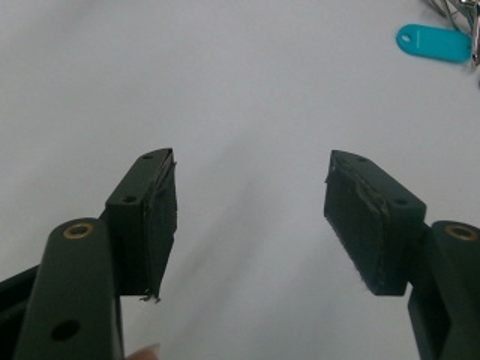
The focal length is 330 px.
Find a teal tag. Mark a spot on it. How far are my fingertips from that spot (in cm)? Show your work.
Where the fingertips would meet: pixel (245, 166), depth ~ 10.8 cm
Teal tag: pixel (426, 41), depth ~ 20.0 cm
Forward = object depth - fingertip depth = 20.0 - 10.8 = 9.2 cm
Right of the fingertips ~ 11.7 cm
Down from the fingertips ~ -8.2 cm
Distance = sqrt(forward**2 + right**2 + down**2) = sqrt(9.2**2 + 11.7**2 + (-8.2)**2) = 17.0 cm
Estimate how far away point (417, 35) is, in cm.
20.1
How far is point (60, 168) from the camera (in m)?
0.165
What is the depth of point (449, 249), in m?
0.067
